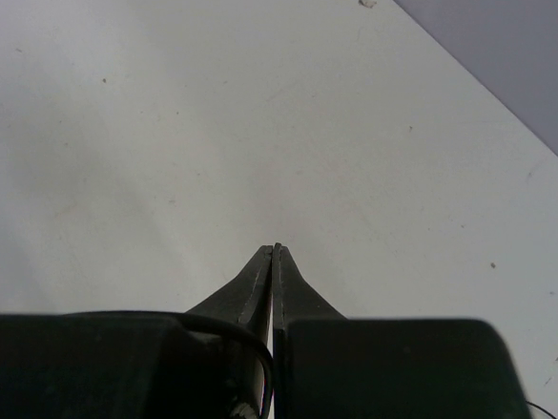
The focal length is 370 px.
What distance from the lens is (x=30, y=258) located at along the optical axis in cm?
37.1

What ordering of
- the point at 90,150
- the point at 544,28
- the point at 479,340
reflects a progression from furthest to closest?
the point at 544,28 → the point at 90,150 → the point at 479,340

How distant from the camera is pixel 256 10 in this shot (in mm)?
583

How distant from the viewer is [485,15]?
0.522 m

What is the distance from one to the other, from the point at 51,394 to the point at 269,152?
0.440 m

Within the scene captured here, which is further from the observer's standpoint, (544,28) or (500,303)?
(544,28)

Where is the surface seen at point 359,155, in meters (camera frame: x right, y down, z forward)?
(0.103, -0.070, 0.478)

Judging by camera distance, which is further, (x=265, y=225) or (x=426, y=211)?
(x=426, y=211)

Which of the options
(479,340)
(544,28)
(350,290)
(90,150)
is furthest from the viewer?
(544,28)

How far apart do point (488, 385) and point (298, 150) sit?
17.62 inches

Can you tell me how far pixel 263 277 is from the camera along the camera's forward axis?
0.107 meters

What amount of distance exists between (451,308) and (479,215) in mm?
133

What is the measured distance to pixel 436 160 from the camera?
1.604 feet

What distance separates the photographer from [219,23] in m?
0.560

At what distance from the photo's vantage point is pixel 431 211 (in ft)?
1.482

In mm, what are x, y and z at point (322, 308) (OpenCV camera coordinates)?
(10, 23, 87)

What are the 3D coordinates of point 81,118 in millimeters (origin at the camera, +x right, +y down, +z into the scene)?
(-237, -109, 453)

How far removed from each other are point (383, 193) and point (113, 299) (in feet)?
1.055

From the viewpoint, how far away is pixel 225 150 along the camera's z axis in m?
0.456

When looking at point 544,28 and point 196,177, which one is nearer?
point 196,177

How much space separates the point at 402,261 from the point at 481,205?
0.143m

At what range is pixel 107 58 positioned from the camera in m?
0.502

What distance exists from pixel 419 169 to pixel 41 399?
0.496 meters
